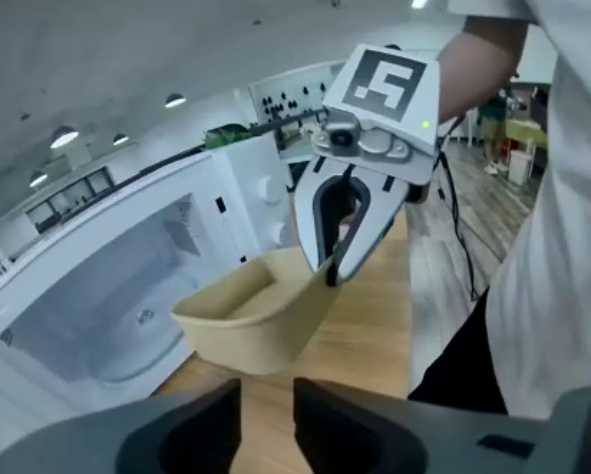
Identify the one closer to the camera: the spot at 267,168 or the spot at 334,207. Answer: The spot at 334,207.
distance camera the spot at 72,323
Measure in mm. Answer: Approx. 267 mm.
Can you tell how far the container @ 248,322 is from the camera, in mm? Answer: Approx. 111 mm.
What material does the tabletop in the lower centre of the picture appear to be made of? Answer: Light brown wood
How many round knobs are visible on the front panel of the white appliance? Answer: Two knobs
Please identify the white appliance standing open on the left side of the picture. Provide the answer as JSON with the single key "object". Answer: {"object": "microwave oven"}
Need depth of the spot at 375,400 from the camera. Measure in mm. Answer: Approx. 66 mm.
